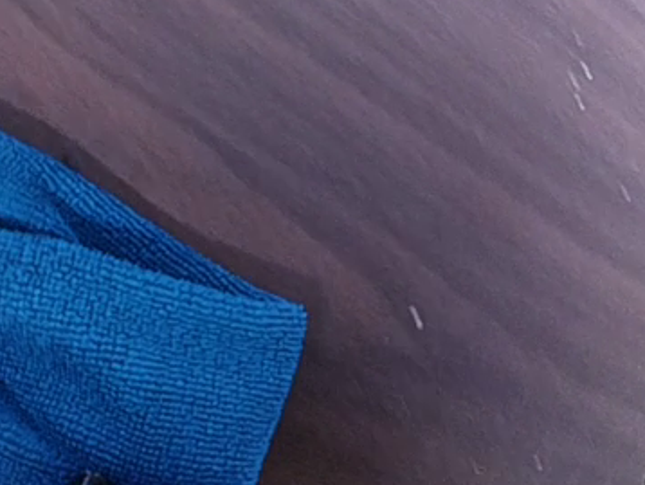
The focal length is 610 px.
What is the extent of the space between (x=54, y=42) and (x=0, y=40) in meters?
0.01

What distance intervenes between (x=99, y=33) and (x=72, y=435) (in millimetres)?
80

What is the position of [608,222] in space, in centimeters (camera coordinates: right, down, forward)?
(8.1, -0.5, 16.1)

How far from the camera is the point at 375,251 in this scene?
13.4cm

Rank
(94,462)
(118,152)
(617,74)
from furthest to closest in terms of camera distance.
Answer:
1. (617,74)
2. (118,152)
3. (94,462)

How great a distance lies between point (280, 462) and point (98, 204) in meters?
0.06

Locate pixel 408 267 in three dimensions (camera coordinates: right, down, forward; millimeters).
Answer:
(19, 6, 135)

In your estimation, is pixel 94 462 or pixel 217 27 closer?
pixel 94 462

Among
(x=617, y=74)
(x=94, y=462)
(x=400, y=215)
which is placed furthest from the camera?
(x=617, y=74)

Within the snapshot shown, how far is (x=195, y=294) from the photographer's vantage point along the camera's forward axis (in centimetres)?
10.8

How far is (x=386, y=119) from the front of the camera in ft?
0.46

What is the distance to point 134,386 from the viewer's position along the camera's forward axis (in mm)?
99

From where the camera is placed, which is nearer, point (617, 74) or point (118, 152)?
point (118, 152)

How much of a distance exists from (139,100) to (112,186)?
0.063ft

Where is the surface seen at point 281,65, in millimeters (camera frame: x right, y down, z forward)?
(-9, -40, 134)

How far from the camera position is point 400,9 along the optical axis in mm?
149

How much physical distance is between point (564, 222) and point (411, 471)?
0.08 meters

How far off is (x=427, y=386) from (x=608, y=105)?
0.11 meters

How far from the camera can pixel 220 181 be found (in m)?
0.12

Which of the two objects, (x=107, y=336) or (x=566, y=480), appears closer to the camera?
(x=107, y=336)

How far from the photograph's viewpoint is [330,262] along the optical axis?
0.13 meters

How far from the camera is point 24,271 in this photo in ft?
0.31

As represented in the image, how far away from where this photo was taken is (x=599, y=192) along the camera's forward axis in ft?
0.53
